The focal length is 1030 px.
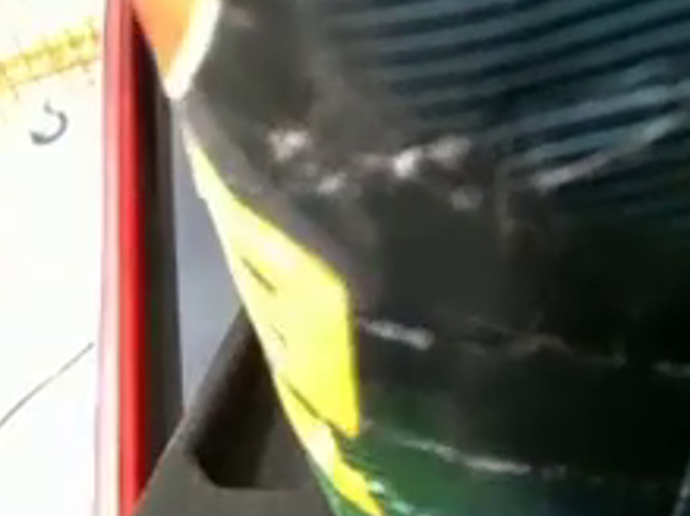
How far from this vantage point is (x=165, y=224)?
0.234 m

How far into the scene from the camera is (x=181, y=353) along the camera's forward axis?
21.3 cm

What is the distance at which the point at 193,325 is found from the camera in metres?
0.217

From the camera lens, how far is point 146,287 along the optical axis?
8.85 inches
